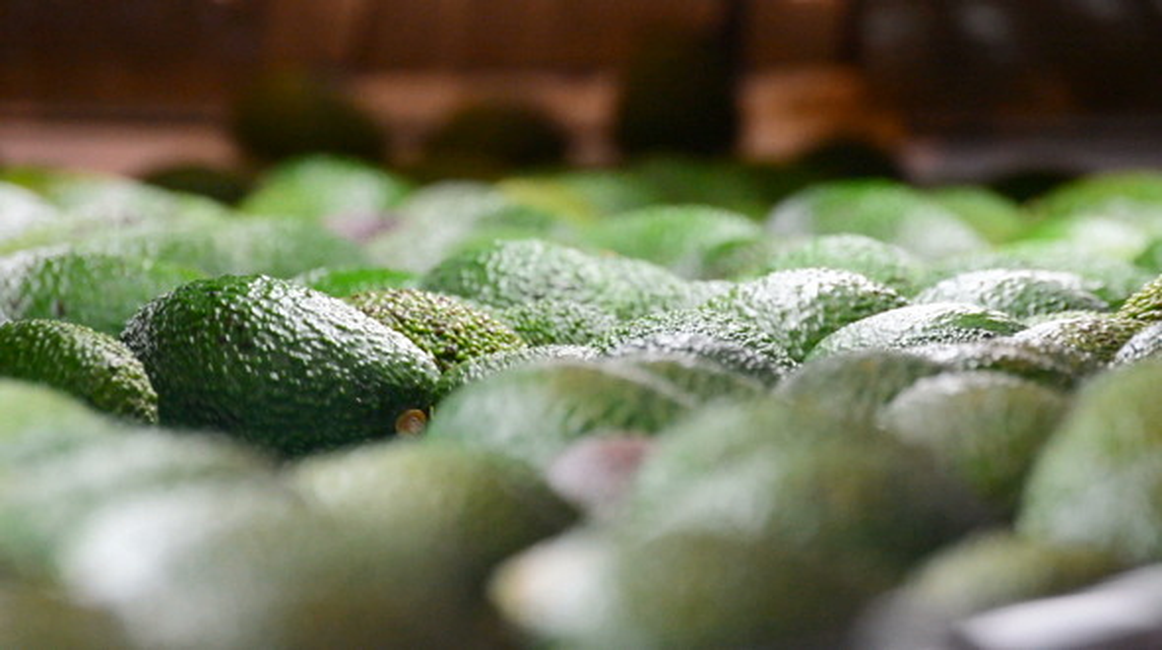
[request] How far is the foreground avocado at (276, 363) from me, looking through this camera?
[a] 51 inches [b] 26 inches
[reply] [b]
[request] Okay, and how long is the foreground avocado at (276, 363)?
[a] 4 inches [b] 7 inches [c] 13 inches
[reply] [a]
